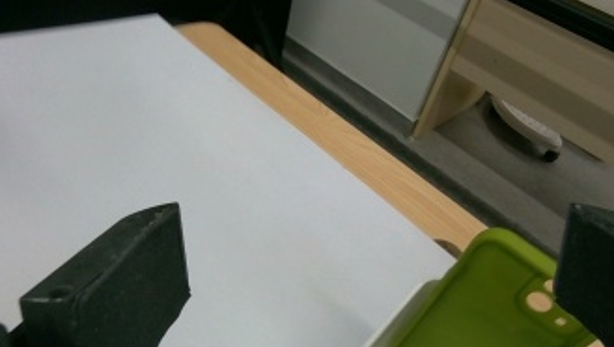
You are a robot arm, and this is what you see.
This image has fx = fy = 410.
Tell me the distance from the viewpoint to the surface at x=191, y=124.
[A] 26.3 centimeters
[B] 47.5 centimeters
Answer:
[B] 47.5 centimeters
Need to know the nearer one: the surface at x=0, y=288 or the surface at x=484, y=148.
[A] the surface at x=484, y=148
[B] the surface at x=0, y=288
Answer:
[B] the surface at x=0, y=288
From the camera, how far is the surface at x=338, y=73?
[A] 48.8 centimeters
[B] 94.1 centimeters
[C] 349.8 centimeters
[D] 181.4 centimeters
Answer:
[D] 181.4 centimeters
